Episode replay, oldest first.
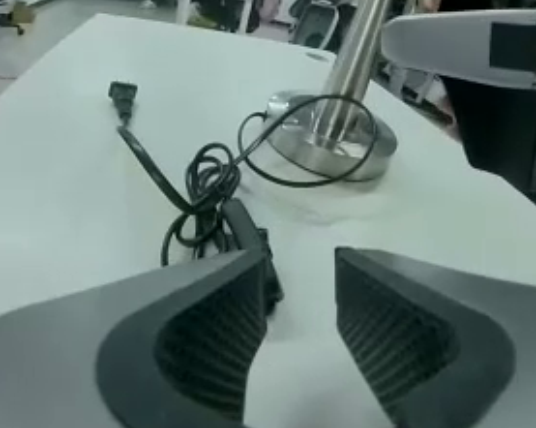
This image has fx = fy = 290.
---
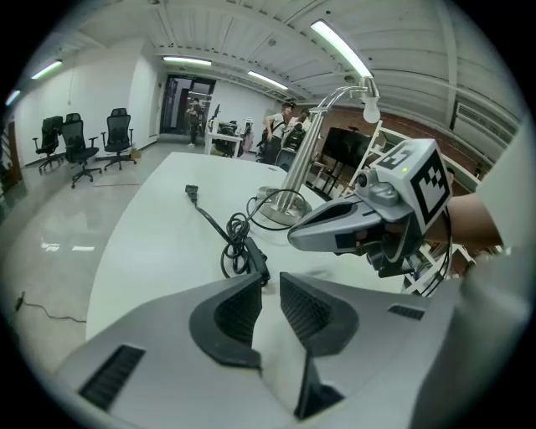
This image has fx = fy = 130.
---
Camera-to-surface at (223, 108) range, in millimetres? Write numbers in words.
Three thousand two hundred seventy-seven millimetres.

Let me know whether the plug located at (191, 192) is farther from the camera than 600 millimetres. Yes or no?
No.

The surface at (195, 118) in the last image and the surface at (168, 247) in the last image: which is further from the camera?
The surface at (195, 118) in the last image.

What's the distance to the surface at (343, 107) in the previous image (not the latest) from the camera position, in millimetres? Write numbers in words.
Two hundred fifty-eight millimetres.

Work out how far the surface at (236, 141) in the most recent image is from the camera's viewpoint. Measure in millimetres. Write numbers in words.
One thousand nine hundred ninety-nine millimetres.

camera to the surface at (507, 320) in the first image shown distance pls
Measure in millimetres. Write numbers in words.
Fifty-seven millimetres.

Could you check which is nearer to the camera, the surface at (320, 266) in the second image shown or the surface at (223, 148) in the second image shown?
The surface at (320, 266) in the second image shown.

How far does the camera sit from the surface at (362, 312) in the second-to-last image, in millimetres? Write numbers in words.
One hundred five millimetres.

